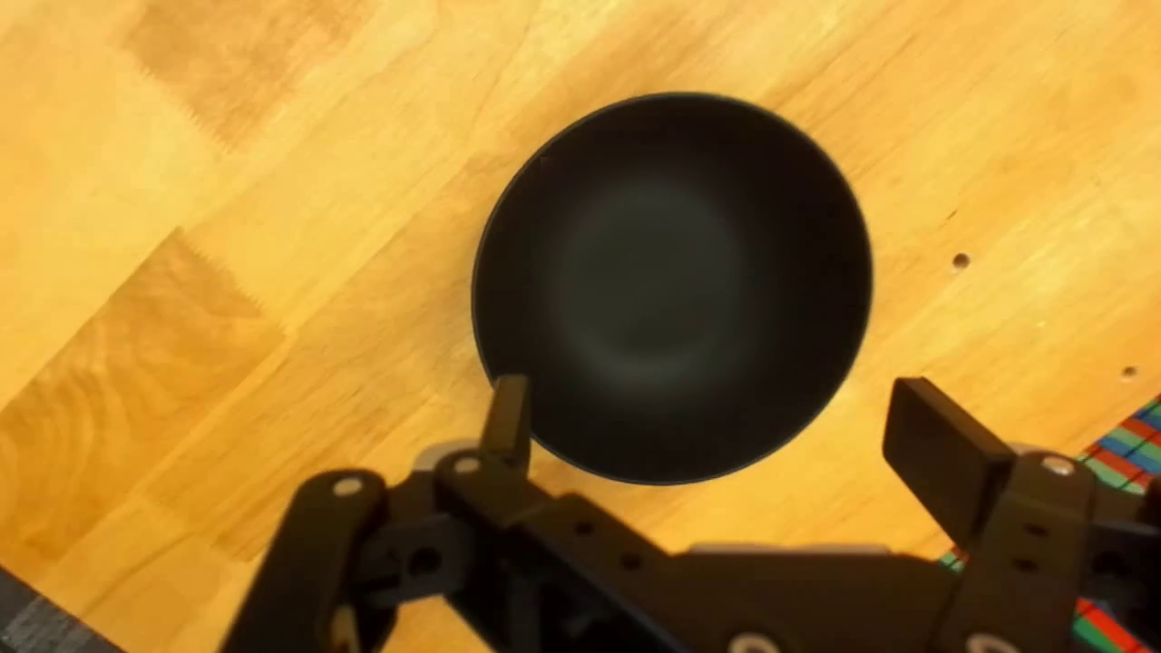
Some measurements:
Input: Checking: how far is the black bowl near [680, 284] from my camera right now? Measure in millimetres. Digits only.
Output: 361
